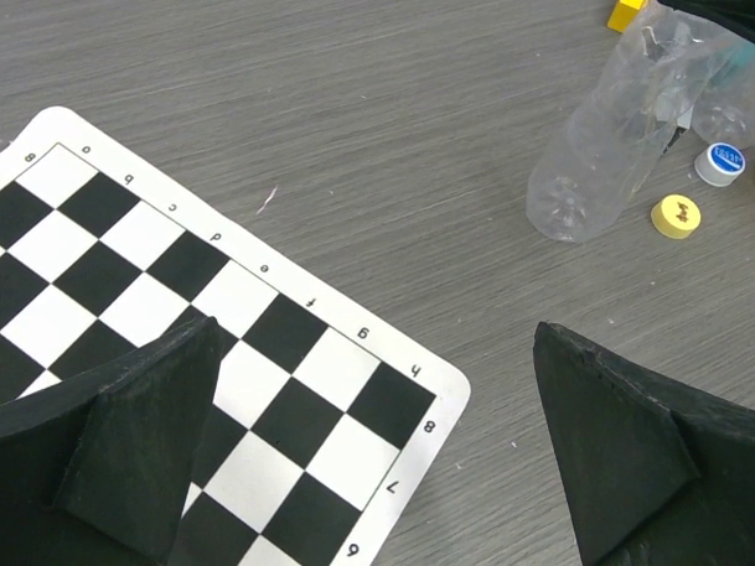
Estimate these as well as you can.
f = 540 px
Of the yellow cap at (676,213) and the chessboard, the more remote from the camera is the yellow cap.
From the image, the width of the yellow cap at (676,213) is estimated at 3 cm.
